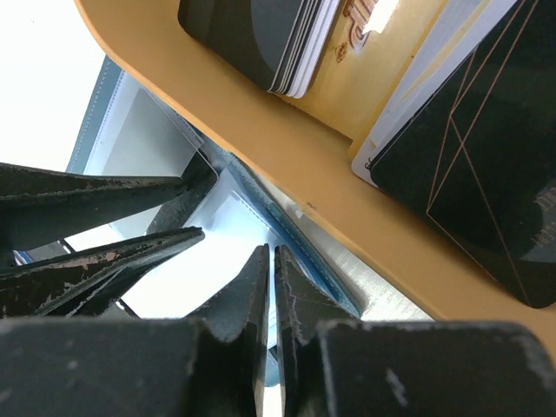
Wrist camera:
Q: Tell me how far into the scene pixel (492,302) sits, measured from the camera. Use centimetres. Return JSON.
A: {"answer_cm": 9.1}
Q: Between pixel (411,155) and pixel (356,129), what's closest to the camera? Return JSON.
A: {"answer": "pixel (411,155)"}
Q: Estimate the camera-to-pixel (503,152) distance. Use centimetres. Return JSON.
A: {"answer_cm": 8.1}
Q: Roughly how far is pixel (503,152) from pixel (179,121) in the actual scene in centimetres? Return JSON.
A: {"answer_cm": 12.3}
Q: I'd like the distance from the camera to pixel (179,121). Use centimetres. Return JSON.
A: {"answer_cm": 16.0}
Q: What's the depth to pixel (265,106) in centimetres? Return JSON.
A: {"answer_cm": 12.0}
